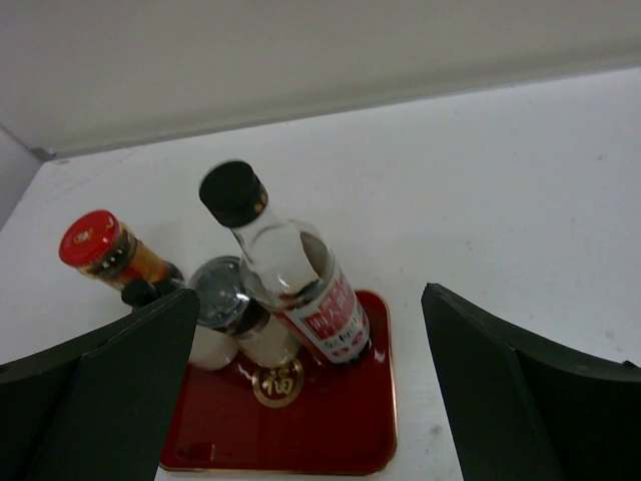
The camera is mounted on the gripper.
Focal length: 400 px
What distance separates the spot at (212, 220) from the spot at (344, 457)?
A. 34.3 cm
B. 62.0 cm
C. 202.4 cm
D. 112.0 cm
A
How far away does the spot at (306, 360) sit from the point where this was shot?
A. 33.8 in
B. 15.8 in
B
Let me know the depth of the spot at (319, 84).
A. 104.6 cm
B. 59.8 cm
B
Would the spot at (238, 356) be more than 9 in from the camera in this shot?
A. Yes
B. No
A
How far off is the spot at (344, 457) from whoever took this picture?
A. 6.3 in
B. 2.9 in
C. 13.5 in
C
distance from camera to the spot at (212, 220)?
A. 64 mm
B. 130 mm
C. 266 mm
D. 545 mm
D
